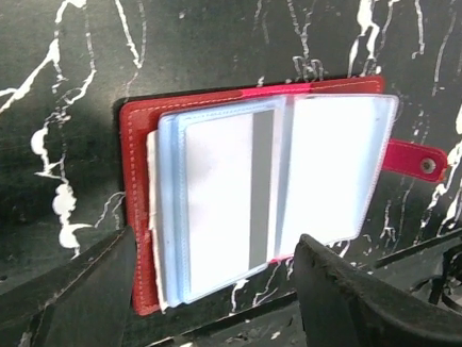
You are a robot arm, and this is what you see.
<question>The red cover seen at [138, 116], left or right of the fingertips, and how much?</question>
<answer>3 cm left.</answer>
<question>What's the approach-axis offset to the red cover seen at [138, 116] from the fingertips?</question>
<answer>Roughly 5 cm.</answer>
